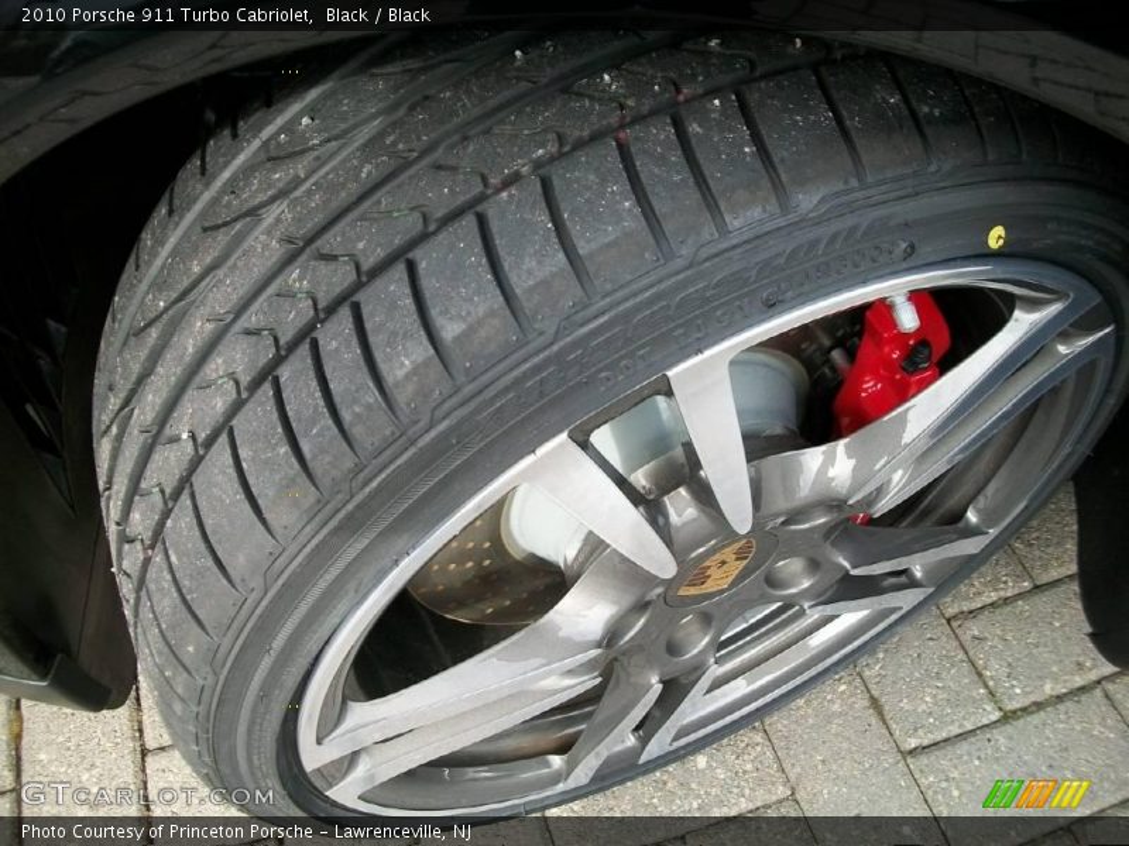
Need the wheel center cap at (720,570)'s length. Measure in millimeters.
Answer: Estimated 76 mm.
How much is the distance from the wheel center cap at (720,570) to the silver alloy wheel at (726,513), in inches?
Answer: I'd say 2.9 in.
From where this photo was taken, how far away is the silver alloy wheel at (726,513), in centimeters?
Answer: 97.4 cm.
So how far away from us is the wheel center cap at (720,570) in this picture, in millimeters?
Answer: Looks like 1037 mm.
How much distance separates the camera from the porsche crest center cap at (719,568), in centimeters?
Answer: Looks like 103.5 cm.
